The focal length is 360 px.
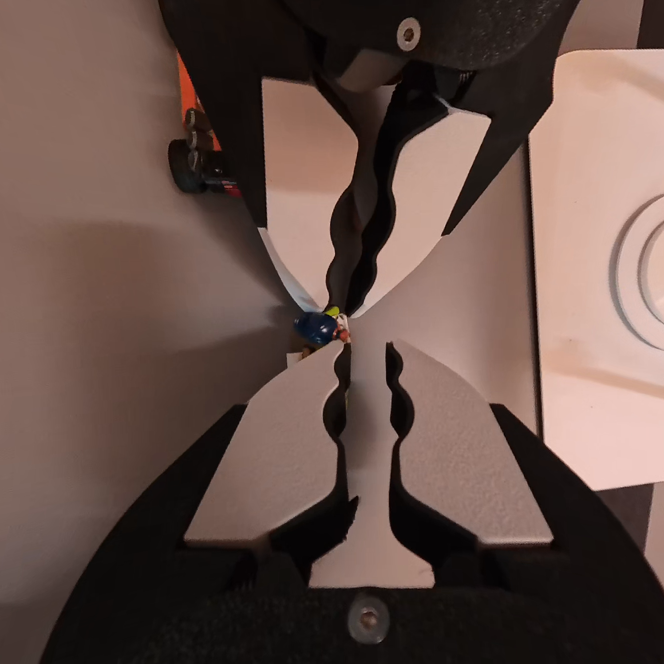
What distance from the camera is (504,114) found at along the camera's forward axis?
107 mm

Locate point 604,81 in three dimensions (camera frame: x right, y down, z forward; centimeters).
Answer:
(14.0, -12.5, 18.1)

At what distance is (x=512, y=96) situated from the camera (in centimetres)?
10.4

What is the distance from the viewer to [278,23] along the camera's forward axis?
0.088 metres

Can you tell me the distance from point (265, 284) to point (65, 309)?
93 millimetres

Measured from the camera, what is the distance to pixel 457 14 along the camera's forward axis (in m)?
0.087

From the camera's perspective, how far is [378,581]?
0.178 metres

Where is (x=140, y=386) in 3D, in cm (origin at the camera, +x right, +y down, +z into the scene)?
(-9.1, 2.9, 18.3)

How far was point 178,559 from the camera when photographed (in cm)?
6.0

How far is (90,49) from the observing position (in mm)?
188

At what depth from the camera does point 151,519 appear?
6.7cm

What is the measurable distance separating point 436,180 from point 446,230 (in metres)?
0.020

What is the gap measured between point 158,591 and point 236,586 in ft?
0.038

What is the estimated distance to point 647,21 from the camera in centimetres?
18.6

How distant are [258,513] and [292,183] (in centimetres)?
9.1

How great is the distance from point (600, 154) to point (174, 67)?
21.2 centimetres

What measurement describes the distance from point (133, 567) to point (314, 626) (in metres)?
0.033

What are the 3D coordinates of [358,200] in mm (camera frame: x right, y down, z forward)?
(15, -64, 186)
